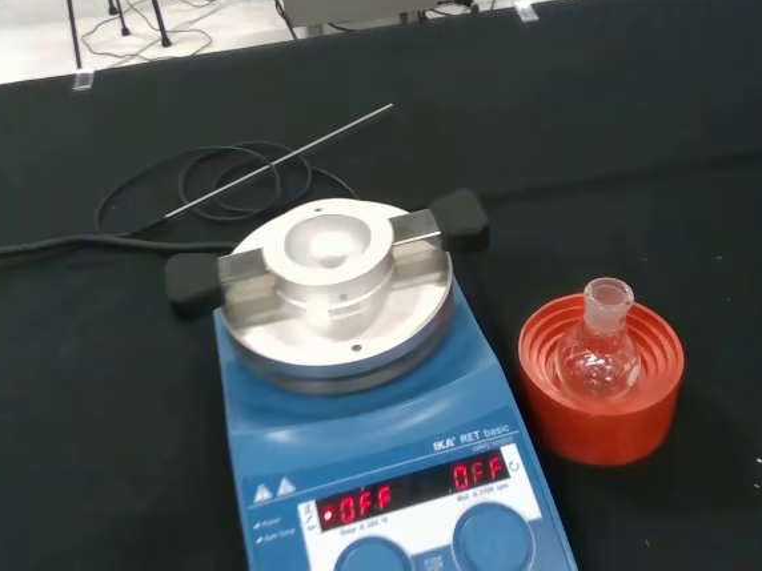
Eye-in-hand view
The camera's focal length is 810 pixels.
To check whether a tray fits between them, you run a ruler from the blue stirrer toward the flask. Which way in the picture does it point, right or left?
Options: right | left
Answer:
right
Which is nearer the right edge of the frame, the flask or the blue stirrer?
Options: the blue stirrer | the flask
Answer:
the flask
